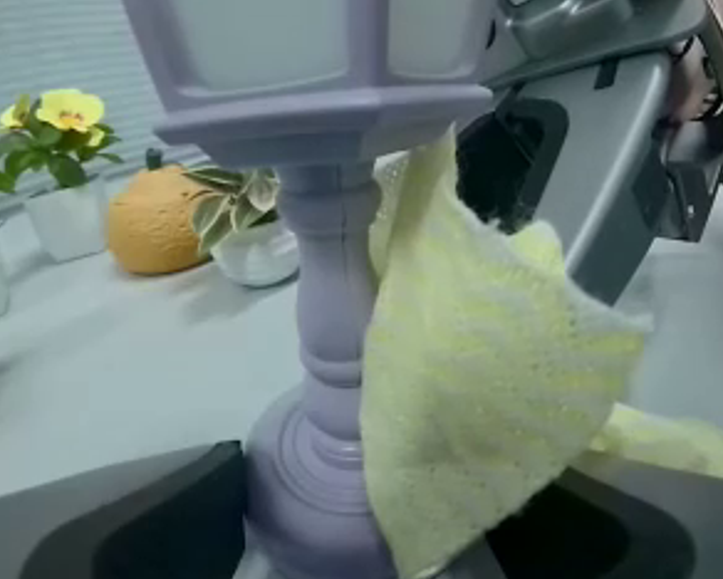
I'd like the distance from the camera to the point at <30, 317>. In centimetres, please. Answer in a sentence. From the viewpoint of this photo, the point at <30, 317> is 21.4 centimetres away.
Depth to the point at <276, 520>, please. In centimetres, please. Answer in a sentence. The point at <276, 520> is at a depth of 9.0 centimetres.
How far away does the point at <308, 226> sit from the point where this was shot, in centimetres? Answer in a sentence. The distance from the camera to the point at <308, 226> is 6.3 centimetres.
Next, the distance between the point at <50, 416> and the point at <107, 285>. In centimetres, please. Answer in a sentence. Between the point at <50, 416> and the point at <107, 285>, the distance is 13.6 centimetres.
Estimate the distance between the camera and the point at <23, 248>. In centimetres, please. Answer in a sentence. From the lens, the point at <23, 248> is about 34.8 centimetres away.
